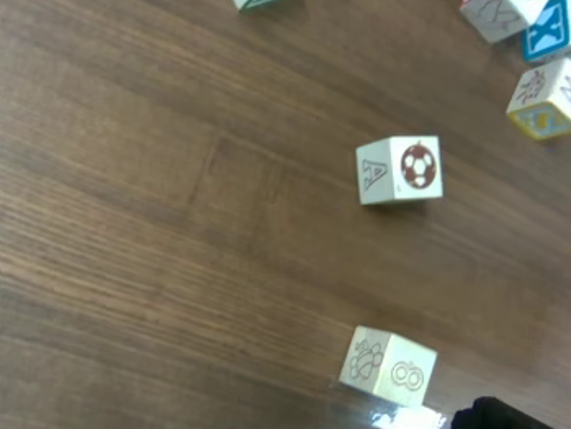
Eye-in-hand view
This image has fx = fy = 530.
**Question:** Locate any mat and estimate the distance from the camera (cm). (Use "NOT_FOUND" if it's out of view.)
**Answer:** NOT_FOUND

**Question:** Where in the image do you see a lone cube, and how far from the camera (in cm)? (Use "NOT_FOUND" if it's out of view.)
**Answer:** (391, 364), 25.4cm

